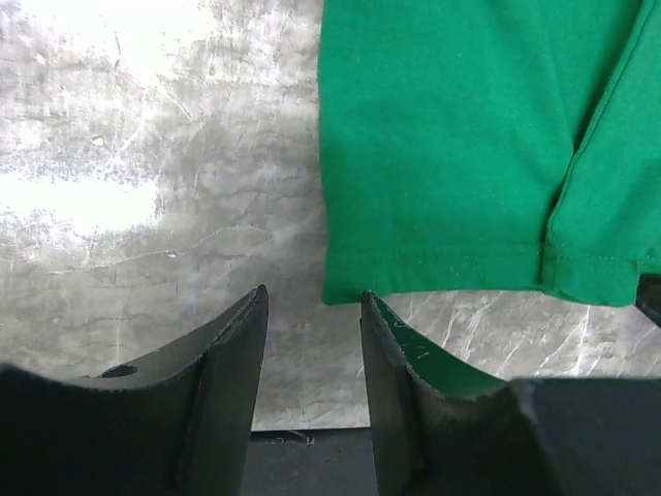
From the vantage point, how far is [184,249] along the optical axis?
14.8cm

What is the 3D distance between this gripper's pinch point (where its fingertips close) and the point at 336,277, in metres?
0.019

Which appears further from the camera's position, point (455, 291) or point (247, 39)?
point (455, 291)

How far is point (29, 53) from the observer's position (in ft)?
0.387

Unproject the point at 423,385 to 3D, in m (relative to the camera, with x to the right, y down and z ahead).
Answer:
(0.015, 0.021, 0.064)

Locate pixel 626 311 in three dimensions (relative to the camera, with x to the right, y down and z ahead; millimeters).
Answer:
(165, 34, 222)

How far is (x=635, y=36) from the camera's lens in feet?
0.537

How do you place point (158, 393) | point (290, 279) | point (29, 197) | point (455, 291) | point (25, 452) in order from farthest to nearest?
point (455, 291) → point (290, 279) → point (29, 197) → point (158, 393) → point (25, 452)

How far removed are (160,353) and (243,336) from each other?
1.06 inches

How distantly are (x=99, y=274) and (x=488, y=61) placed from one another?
16.3 centimetres

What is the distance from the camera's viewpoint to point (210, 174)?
14.2 cm

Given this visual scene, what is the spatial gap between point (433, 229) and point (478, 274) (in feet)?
0.106

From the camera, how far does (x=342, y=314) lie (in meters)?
0.174

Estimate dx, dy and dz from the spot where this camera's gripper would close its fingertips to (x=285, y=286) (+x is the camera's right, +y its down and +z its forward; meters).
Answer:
(-0.012, -0.003, 0.014)

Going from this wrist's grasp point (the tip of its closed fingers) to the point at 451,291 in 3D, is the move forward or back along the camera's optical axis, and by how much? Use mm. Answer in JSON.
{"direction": "forward", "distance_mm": 37}

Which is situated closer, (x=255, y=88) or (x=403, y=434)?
(x=403, y=434)

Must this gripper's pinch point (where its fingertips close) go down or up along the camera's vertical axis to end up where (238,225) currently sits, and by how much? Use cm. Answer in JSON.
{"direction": "up", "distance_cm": 2.7}

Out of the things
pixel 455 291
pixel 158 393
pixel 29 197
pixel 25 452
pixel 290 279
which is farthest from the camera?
pixel 455 291

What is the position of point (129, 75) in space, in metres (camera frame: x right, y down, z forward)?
(-0.063, -0.055, 0.126)

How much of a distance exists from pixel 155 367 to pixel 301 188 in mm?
91

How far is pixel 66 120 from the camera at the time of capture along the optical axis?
0.126 m

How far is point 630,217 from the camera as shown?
0.186m

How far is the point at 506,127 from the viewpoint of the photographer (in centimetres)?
16.2

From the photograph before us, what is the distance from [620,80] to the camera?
0.168 m

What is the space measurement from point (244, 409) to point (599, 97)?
0.185 meters

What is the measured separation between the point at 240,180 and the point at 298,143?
2.5 centimetres

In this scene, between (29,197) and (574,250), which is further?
(574,250)
